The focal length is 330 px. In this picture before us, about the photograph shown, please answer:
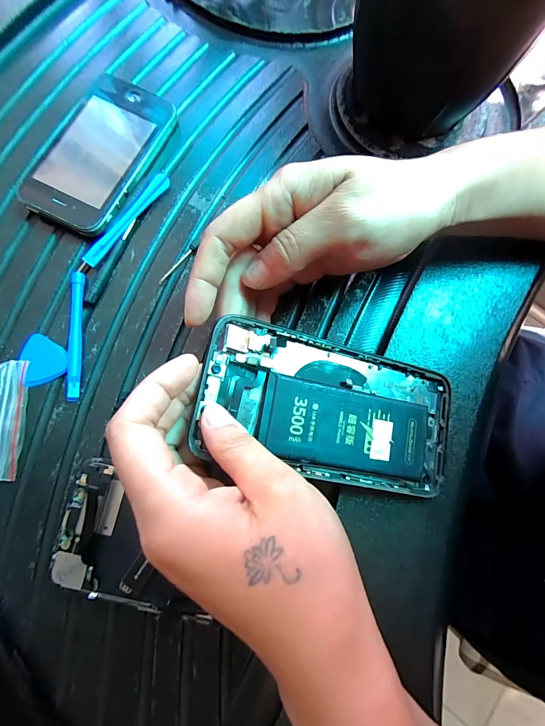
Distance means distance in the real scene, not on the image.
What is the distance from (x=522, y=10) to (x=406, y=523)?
286 millimetres

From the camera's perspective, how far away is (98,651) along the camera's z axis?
0.602ft

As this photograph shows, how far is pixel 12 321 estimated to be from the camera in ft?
0.719

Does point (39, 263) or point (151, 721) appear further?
point (39, 263)

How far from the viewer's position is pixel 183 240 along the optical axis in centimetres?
23.3

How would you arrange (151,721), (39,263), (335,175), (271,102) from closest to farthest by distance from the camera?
(335,175) < (151,721) < (39,263) < (271,102)

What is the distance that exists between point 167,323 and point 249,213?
96 millimetres

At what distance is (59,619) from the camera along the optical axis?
18.2 cm

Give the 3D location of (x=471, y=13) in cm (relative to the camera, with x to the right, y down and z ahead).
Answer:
(10.4, -18.2, 17.4)

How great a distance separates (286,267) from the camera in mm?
166

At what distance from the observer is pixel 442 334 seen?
0.744 feet

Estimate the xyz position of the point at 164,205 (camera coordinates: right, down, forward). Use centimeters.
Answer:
(-7.7, -11.3, 23.7)

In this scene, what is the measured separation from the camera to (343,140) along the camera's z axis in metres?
0.259

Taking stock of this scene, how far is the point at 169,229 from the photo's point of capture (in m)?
0.233

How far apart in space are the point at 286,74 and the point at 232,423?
281 millimetres

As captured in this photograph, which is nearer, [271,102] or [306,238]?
[306,238]

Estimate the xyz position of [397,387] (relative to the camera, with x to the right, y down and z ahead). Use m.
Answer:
(0.078, 0.015, 0.207)

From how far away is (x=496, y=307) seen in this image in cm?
23.0

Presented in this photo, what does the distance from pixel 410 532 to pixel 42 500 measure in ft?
0.718

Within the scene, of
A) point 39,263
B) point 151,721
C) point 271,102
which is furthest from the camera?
point 271,102

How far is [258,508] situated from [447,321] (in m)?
0.184

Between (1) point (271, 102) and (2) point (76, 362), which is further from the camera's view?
(1) point (271, 102)

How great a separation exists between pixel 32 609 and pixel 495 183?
0.336m
